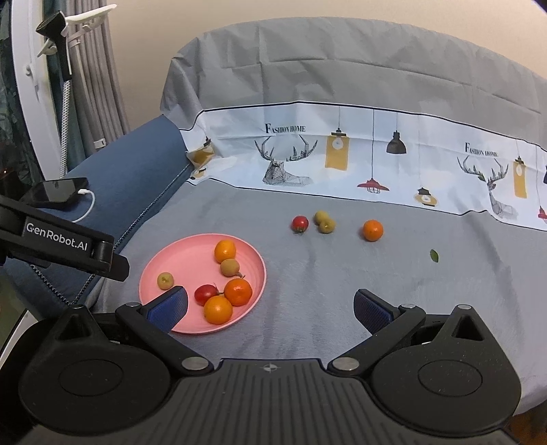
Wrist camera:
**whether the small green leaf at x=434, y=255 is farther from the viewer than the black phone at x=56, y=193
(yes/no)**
yes

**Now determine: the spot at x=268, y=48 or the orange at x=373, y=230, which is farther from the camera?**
the spot at x=268, y=48

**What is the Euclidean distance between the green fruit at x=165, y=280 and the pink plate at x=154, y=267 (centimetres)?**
3.9 centimetres

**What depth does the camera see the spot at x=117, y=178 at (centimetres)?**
42.4 centimetres

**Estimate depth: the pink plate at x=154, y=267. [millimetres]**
387 millimetres

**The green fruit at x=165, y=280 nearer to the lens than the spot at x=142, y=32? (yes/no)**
yes

